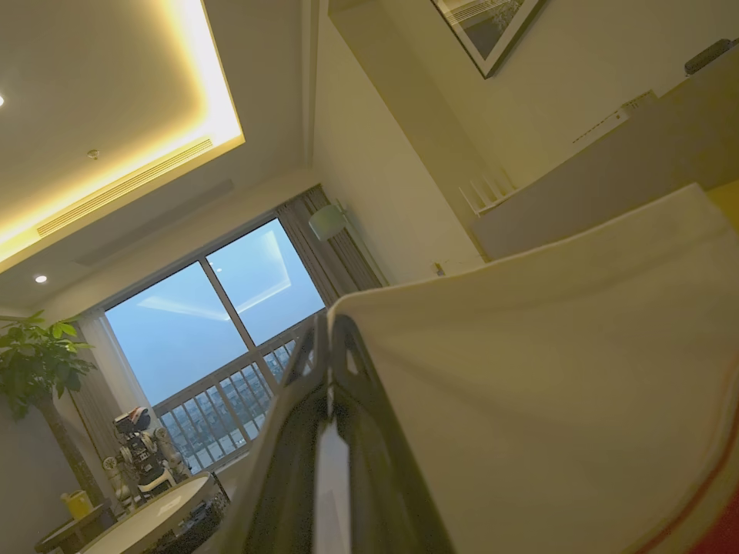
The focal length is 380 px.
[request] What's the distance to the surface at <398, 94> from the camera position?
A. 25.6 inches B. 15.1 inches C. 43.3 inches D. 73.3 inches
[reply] D.
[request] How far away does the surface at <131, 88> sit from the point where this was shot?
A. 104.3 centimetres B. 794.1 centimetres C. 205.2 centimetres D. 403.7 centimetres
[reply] C.
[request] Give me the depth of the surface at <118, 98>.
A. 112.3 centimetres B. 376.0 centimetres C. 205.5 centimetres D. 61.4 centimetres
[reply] C.
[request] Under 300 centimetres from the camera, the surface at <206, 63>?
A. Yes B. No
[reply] A.
